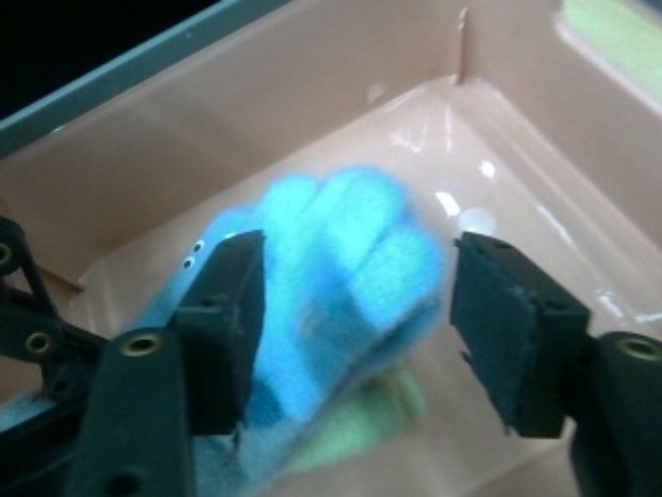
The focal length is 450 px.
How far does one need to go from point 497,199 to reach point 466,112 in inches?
2.05

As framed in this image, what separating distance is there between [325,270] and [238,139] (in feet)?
0.380

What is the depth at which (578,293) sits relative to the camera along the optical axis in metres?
0.183

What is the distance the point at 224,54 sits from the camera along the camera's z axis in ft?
0.595

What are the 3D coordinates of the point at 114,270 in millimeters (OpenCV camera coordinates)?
(-113, 11, 231)

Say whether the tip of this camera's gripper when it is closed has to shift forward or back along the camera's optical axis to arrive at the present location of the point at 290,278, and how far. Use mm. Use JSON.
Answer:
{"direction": "forward", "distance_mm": 19}

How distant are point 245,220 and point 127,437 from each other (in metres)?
0.111

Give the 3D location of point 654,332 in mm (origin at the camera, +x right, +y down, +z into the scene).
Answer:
(121, 31, 171)

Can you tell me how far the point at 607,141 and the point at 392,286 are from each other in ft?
0.405

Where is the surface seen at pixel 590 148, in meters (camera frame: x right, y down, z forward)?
(0.108, -0.042, 0.190)

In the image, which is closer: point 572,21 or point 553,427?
point 553,427

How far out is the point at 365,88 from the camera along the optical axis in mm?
226

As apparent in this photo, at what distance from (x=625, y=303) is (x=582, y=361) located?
129 mm

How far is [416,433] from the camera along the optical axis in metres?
0.172

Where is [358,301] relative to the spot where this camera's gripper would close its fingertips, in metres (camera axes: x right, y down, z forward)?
(0.002, 0.008, 0.007)

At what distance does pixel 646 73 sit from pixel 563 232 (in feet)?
0.220

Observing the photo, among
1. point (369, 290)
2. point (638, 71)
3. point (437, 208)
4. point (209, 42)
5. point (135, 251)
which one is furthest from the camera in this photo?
point (135, 251)

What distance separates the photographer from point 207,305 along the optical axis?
72 millimetres

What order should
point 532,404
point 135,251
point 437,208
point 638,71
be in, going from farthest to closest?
point 135,251 > point 437,208 > point 638,71 > point 532,404

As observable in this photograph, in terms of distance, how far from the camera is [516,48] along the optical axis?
0.654 ft

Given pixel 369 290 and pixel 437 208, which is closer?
pixel 369 290

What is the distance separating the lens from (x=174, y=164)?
21.2cm

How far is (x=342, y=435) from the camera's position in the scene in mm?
140

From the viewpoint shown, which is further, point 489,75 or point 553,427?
point 489,75

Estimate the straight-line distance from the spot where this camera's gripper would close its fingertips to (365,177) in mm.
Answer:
41

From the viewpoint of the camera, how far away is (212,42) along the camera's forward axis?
0.577 feet

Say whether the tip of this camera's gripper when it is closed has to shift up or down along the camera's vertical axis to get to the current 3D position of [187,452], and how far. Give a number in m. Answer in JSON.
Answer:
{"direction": "down", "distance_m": 0.017}
